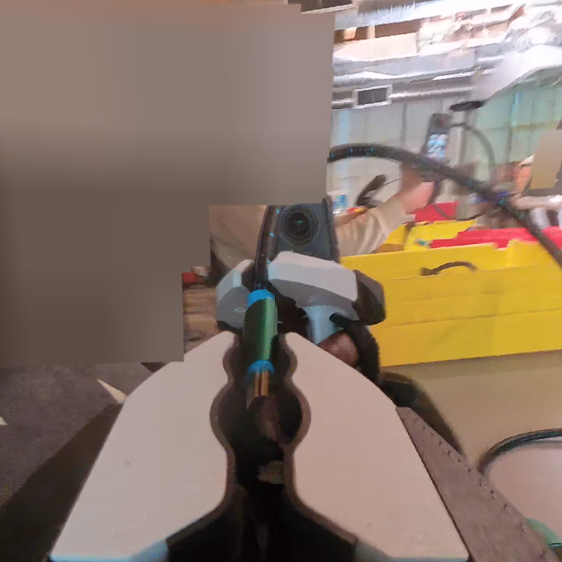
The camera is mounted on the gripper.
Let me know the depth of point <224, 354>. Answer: I'd say 4.4in.
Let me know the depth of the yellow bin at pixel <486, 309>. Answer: I'd say 18.0in.
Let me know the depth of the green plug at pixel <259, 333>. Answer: I'd say 5.1in.
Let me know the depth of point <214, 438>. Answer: I'd say 3.2in.
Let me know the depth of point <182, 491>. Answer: I'd say 2.6in.
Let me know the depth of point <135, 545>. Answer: I'd say 2.2in.
